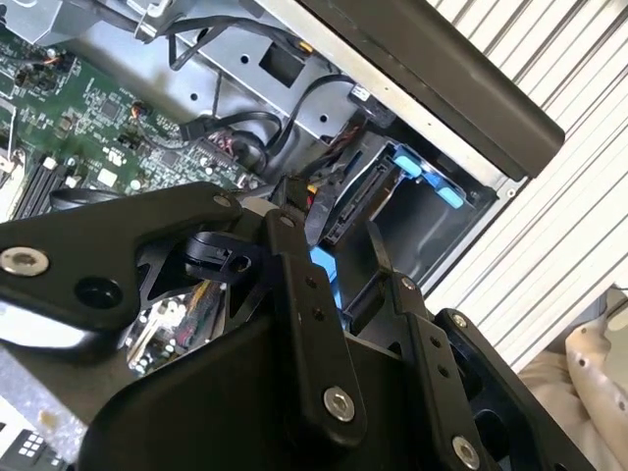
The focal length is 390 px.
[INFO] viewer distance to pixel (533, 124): 19.6 centimeters
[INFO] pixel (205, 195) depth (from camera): 10.7 centimeters
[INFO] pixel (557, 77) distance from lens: 35.1 centimeters
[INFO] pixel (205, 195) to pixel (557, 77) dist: 37.6 centimeters
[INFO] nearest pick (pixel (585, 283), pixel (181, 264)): pixel (181, 264)
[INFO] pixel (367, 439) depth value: 6.8 centimeters
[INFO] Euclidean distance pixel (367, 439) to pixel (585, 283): 47.8 centimeters
